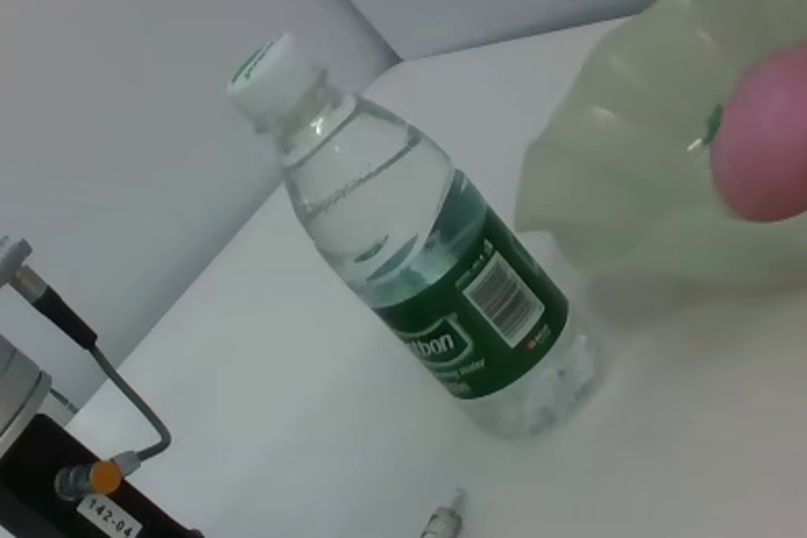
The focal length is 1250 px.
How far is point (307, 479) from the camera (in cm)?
58.6
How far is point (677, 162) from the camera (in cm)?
52.5
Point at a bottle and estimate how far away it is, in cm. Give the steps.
Pixel: (387, 210)
Opposite edges: (247, 60), (572, 410)
Span in pixels = √((572 − 247)² + (410 − 60)²) = 478 px
Physical span ≈ 17.9 cm
Depth = focal length × physical span ÷ span in pixels = 1250 × 17.9 ÷ 478 = 46.8 cm
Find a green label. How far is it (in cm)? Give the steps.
Pixel: (493, 315)
Opposite edges: (425, 363), (537, 268)
Span in pixels = √((537 − 425)² + (363 − 268)²) = 147 px
Physical span ≈ 5.4 cm
Depth = focal length × physical span ÷ span in pixels = 1250 × 5.4 ÷ 147 = 45.9 cm
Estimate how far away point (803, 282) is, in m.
0.44
